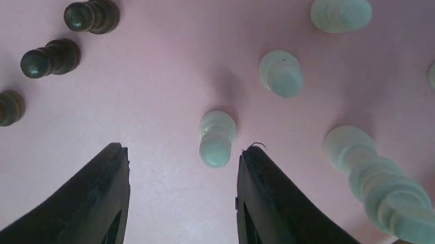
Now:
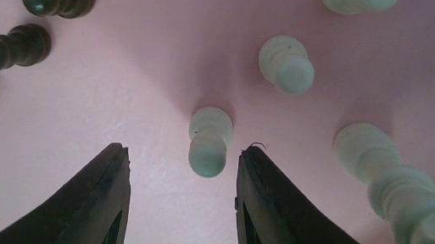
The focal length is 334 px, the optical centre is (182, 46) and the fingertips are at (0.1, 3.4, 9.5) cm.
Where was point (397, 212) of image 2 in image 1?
[369, 191]
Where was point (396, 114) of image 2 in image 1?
[376, 118]
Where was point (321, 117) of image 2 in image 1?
[312, 120]
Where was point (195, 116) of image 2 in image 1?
[205, 118]
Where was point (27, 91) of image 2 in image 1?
[58, 96]
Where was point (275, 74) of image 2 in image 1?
[271, 82]
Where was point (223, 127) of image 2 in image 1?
[229, 127]
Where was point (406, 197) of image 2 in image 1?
[377, 180]
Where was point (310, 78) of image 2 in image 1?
[301, 85]
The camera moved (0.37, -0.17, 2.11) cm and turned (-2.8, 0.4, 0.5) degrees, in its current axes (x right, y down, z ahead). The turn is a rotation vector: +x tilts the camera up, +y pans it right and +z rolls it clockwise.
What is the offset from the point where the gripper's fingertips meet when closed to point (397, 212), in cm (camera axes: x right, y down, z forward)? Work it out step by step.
Match in image 1: (369, 191)
Lens distortion: small
Without the rotation = (369, 191) rotated by (2.8, -0.4, -0.5) degrees = (364, 170)
Disparity in y = 170 - 212 = -42 px
Pixels from centre = 170 - 46 = 124 px
Depth = (focal length * move down - pixels from centre * move ahead) / disparity = (334 * (-0.17) - 124 * 2.11) / (-42) = (-56.78 - 261.64) / (-42) = -318.42 / (-42) = 7.6 cm
Right of the camera = (x - centre x) * depth / focal length = (397 - 182) * 7.6 / 334 = 4.9 cm
Down from the camera = (y - centre y) * depth / focal length = (212 - 46) * 7.6 / 334 = 3.8 cm
From the fingertips = (right, down, depth) - fingertips = (4.9, 3.8, 7.6) - (0.1, 3.4, 9.5) = (4.8, 0.4, -1.9) cm
If I closed now, would that point be between the fingertips? maybe
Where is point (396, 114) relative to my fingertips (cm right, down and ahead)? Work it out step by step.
Match in image 1: (376, 118)
Lens distortion: small
Without the rotation = (376, 118) rotated by (2.8, -0.4, -0.5) degrees = (372, 99)
Disparity in x = 372 - 396 = -24 px
Pixels from centre = 372 - 182 = 190 px
Depth = (focal length * move right - pixels from centre * move ahead) / disparity = (334 * 0.37 - 190 * 2.11) / (-24) = (123.58 - 400.9) / (-24) = -277.32 / (-24) = 11.6 cm
Right of the camera = (x - centre x) * depth / focal length = (396 - 182) * 11.6 / 334 = 7.4 cm
Down from the camera = (y - centre y) * depth / focal length = (114 - 46) * 11.6 / 334 = 2.4 cm
From the fingertips = (right, down, depth) - fingertips = (7.4, 2.4, 11.6) - (0.1, 3.4, 9.5) = (7.3, -1.0, 2.1) cm
If I closed now, would that point be between the fingertips? no
